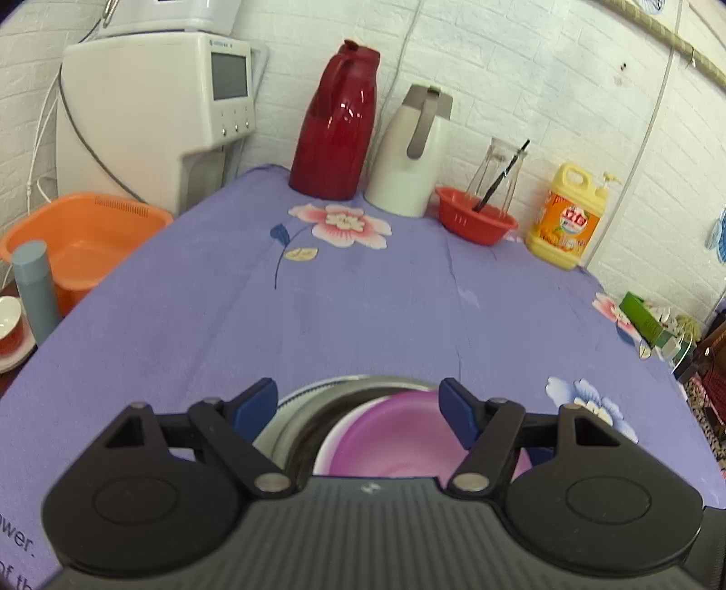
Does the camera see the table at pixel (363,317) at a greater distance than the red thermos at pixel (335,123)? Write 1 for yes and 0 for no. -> 0
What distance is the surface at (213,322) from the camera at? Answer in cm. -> Maybe 26.9 centimeters.
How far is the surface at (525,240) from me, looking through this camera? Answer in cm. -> It's roughly 76.2 centimeters from the lens.
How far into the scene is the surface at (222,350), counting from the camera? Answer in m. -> 0.249 meters from the camera.
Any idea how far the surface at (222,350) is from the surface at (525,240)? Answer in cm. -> Best guess: 73.3 centimeters.
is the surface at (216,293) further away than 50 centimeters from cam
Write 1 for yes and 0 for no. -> 0
